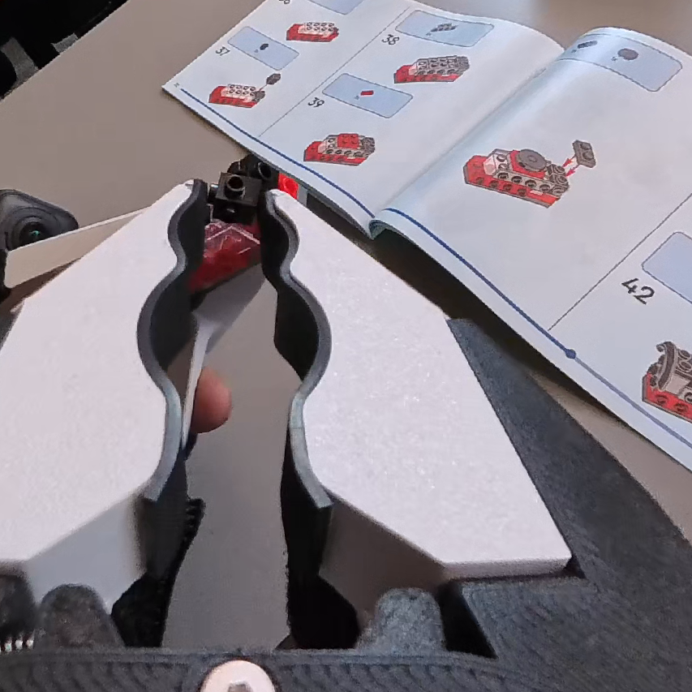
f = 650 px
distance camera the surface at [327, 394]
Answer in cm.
I'd say 9 cm.
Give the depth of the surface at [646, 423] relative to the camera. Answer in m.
Its depth is about 0.23 m.
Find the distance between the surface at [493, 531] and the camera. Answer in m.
Around 0.07 m.
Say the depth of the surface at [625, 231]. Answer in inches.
That's 10 in.
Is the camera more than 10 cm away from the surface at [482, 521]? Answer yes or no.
No.
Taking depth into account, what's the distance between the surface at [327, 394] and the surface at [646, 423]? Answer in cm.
approx 17 cm
